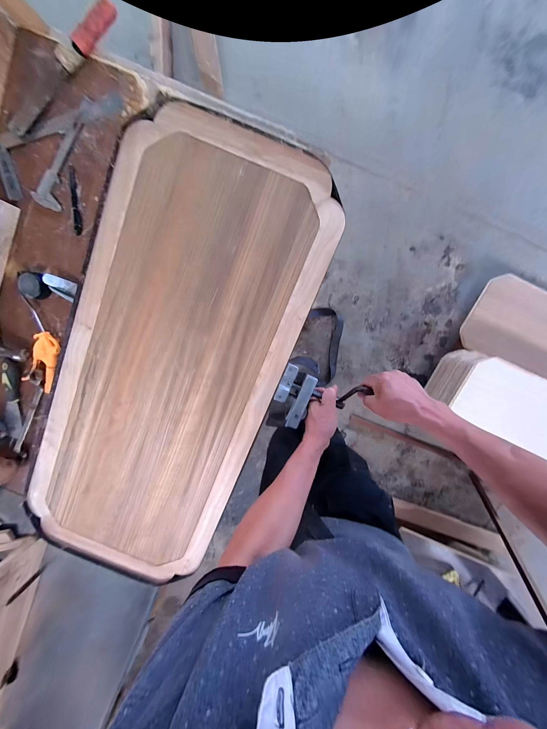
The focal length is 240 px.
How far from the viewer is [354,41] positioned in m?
0.990

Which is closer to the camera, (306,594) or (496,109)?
(306,594)

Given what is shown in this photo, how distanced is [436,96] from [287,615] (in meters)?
1.729

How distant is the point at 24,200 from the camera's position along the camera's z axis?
0.504 meters

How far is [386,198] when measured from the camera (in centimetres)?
106.5

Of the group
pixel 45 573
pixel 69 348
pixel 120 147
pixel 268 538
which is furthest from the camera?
pixel 45 573

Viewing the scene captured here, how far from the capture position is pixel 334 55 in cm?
101.7

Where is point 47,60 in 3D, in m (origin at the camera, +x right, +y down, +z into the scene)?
(-0.443, -0.596, 0.463)

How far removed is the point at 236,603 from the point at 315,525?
26.8cm

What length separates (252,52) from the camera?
0.991 metres

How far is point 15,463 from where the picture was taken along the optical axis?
572 mm

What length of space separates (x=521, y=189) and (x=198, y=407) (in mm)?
1718

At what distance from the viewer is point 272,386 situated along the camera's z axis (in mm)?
497

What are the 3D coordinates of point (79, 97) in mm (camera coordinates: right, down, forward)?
(-382, -525, 464)

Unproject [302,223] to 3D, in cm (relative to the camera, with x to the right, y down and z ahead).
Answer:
(5.4, -26.7, 44.6)

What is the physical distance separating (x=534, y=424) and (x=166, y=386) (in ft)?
4.816

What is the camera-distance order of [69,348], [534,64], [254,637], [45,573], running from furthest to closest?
[534,64]
[45,573]
[69,348]
[254,637]

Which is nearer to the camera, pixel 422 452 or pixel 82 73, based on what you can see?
pixel 82 73

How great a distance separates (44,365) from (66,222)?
316mm

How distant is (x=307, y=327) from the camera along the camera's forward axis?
1.249 metres

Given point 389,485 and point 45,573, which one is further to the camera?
point 389,485

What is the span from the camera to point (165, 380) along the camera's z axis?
1.662ft

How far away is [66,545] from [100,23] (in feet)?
3.532
